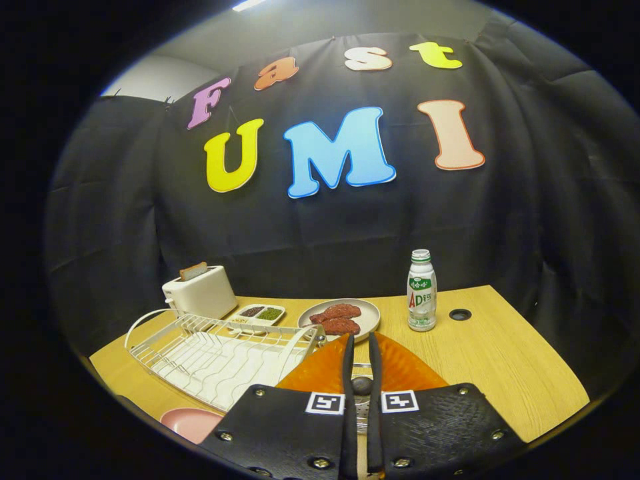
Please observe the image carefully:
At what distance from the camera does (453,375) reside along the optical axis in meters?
0.233

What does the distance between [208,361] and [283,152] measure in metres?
0.725

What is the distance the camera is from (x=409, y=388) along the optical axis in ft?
0.217

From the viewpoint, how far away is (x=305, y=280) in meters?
0.727

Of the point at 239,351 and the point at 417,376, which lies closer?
the point at 417,376

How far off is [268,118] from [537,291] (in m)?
1.237

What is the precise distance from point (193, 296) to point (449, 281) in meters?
0.757

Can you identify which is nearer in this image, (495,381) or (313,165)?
(495,381)

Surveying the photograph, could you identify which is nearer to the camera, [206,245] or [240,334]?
[240,334]

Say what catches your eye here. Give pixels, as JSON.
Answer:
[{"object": "spoon", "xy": [361, 385]}]

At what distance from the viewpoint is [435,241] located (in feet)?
1.864

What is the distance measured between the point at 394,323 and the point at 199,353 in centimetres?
48.7

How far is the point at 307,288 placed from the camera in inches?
28.66

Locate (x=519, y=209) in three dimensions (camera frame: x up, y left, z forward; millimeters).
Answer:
(124, -604, 461)

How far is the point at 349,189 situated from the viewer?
0.632 m

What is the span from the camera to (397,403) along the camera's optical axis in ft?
0.177

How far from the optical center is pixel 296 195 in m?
0.693

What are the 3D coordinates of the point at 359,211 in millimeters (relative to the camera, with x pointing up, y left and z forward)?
(99, -113, 632)
